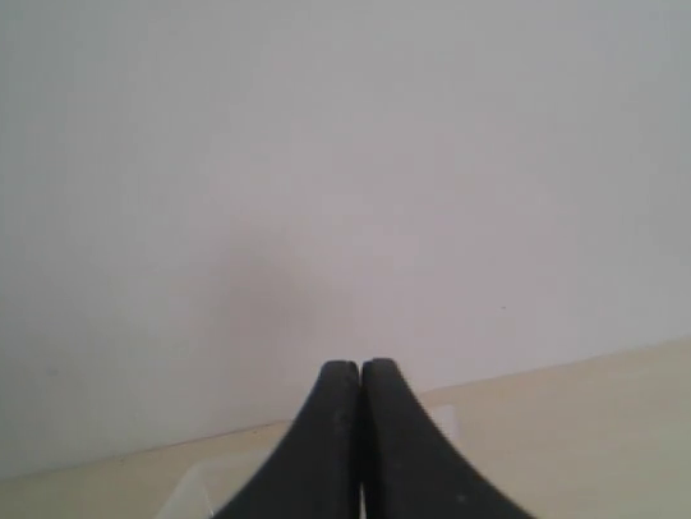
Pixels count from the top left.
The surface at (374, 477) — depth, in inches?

3.6 inches.

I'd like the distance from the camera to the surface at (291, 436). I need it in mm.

89 millimeters.

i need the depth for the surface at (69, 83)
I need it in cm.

63.7 centimeters.

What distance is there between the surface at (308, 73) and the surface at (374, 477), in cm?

56.3 centimeters.

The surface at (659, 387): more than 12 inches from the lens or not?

Yes.

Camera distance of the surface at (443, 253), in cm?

66.1 centimeters.

